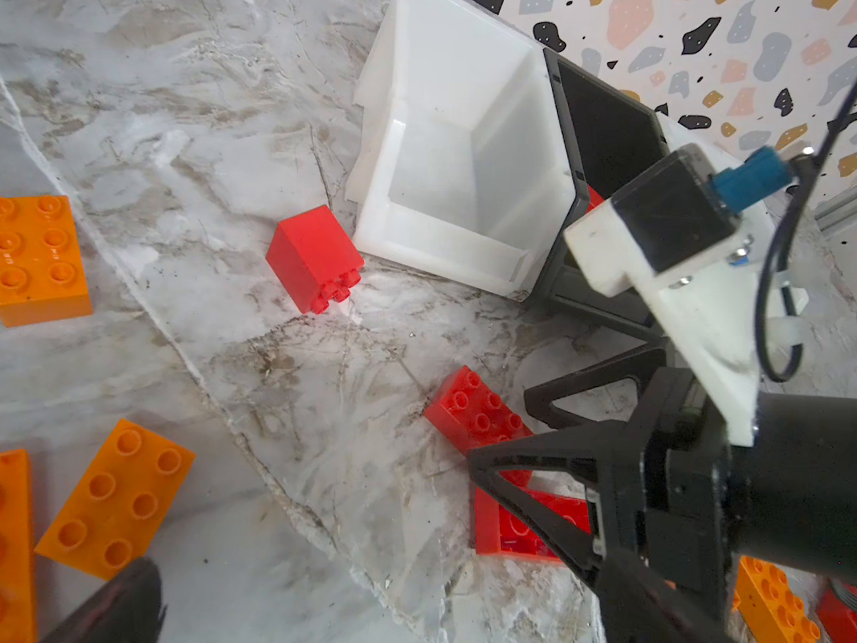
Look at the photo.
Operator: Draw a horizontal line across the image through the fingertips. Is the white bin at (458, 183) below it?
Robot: No.
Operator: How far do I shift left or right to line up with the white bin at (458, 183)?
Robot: 6.8 cm right or so.
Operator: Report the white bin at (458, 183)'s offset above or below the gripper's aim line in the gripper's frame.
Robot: Roughly 2.8 cm up.
